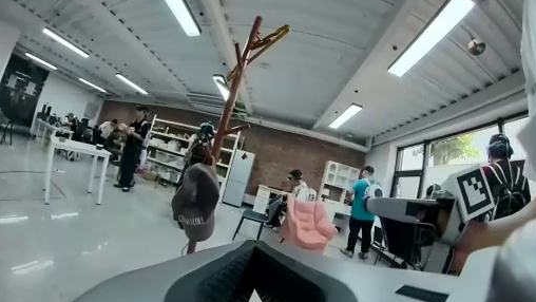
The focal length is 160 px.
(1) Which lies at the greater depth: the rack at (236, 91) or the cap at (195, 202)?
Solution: The rack sits farther back.
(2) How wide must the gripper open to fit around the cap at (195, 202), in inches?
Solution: The cap at (195, 202): about 5.1in.
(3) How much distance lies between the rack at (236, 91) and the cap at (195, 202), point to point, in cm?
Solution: About 41.9cm.
